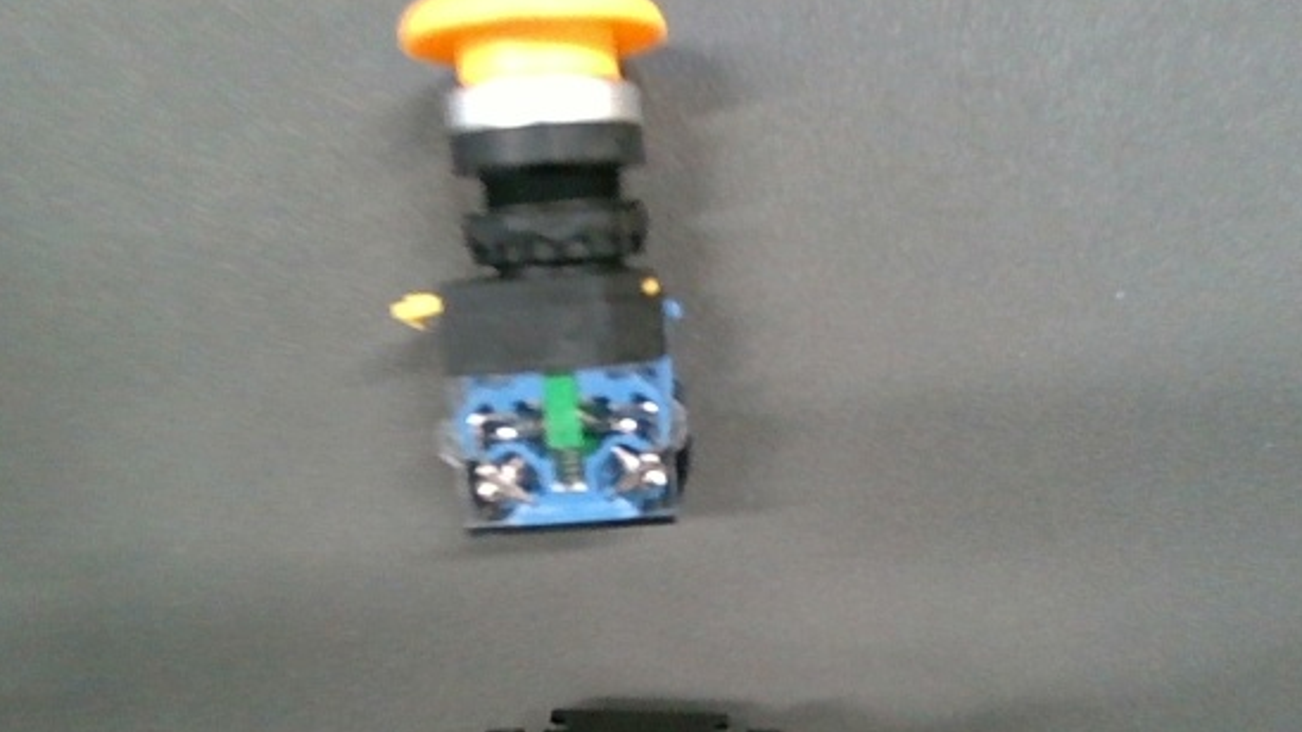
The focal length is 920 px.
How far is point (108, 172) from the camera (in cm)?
16.0
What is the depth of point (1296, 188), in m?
0.157
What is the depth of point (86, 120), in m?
0.158
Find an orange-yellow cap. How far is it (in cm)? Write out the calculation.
Pixel: (528, 22)
Edge pixels: (399, 34), (663, 21)
Size in pixels = sqrt((663 - 399)**2 + (34 - 21)**2) = 264 px
Physical size ~ 3.7 cm
Depth = focal length * physical size / size in pixels = 920 * 3.7 / 264 = 12.9 cm
